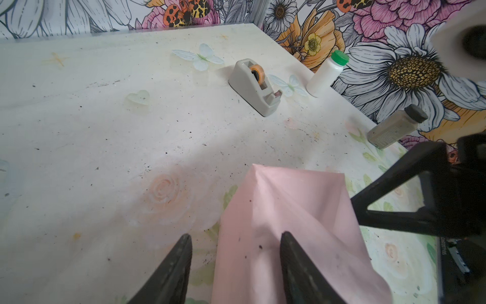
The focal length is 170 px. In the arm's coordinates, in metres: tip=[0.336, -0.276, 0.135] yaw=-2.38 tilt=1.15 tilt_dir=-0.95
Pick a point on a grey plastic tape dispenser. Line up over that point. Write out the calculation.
Grey plastic tape dispenser: at (256, 87)
Spot straight below the gripper: (201, 267)
Offset right in the picture ≈ 0.070 m
Offset up in the picture ≈ 0.282 m
Picture right, in the arm's axes = (cos(yaw), sin(yaw)) = (cos(-2.38), sin(-2.38)) = (-0.724, -0.690)
Picture up, in the arm's axes = (-sin(yaw), cos(yaw)) = (0.690, -0.724)
Move = offset right × picture right + offset up × picture up = 0.070 × (-0.724, -0.690) + 0.282 × (0.690, -0.724) = (0.144, -0.252) m
Target = tip + move = (0.336, -0.276) + (0.144, -0.252) = (0.480, -0.528) m
Distance to move = √(0.144² + (-0.252)²) = 0.290 m
Already lined up (within 0.02 m)? 0.290 ≥ 0.02, so no
